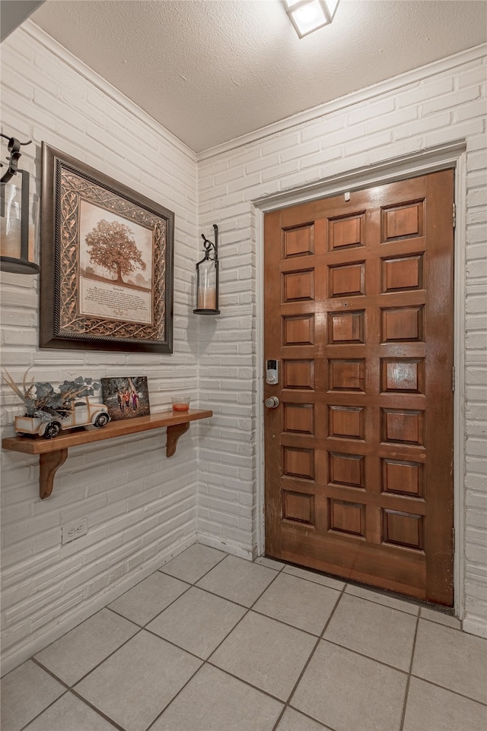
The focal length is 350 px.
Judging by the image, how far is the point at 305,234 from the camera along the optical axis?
6.72 ft

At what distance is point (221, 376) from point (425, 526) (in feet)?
4.49

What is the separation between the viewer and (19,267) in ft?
4.06

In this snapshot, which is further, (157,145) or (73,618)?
(157,145)

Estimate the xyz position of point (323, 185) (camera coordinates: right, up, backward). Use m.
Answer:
(0.44, 1.00, -1.97)

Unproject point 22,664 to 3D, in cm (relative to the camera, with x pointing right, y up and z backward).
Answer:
(-87, -118, -139)

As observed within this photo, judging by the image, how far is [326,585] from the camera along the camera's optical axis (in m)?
1.90

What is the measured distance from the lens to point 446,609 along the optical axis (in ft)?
5.54

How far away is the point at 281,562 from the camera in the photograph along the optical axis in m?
2.11

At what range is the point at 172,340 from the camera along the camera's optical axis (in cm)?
215

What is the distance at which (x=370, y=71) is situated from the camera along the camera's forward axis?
1.71 meters

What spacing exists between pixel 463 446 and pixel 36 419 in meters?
1.83

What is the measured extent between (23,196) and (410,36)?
1.73 metres

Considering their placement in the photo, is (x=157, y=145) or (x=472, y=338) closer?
(x=472, y=338)

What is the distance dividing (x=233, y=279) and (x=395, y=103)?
3.96ft

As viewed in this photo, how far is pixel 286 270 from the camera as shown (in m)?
2.09

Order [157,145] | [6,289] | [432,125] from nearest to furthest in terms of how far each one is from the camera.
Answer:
[6,289] → [432,125] → [157,145]

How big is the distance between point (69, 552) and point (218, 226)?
1976 mm

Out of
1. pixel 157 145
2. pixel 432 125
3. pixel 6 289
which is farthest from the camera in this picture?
pixel 157 145

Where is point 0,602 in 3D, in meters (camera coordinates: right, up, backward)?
(-0.93, -0.91, -1.35)

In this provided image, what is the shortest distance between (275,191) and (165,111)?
29.1 inches

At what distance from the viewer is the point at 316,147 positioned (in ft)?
6.42
